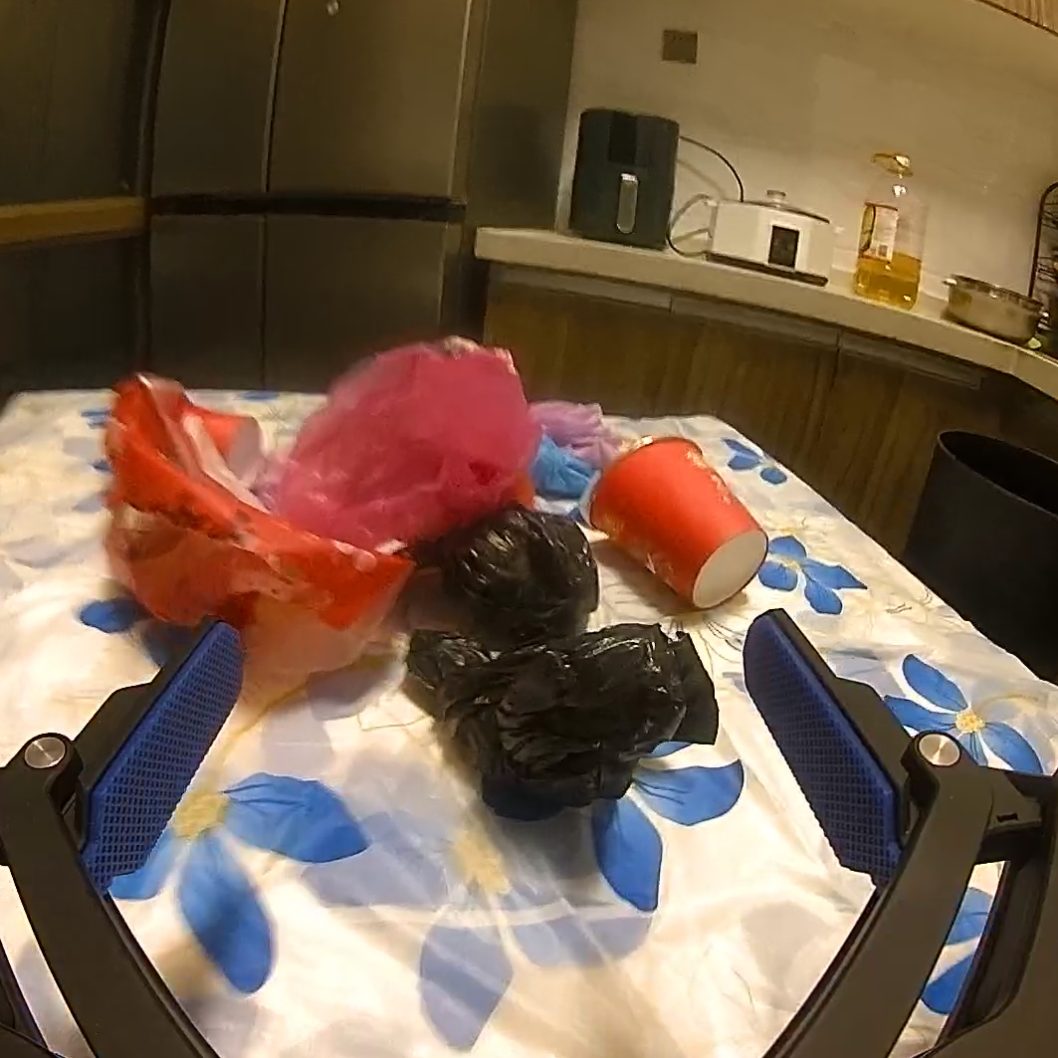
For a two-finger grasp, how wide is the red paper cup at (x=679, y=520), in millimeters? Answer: 62 millimeters.
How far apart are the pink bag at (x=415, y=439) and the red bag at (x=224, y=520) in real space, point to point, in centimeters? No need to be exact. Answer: 9 centimeters.
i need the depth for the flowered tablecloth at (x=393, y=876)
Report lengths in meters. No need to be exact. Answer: 0.15 meters.
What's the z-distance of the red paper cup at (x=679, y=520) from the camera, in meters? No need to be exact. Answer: 0.30 meters.
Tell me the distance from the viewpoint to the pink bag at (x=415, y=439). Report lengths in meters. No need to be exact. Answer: 0.25 meters.
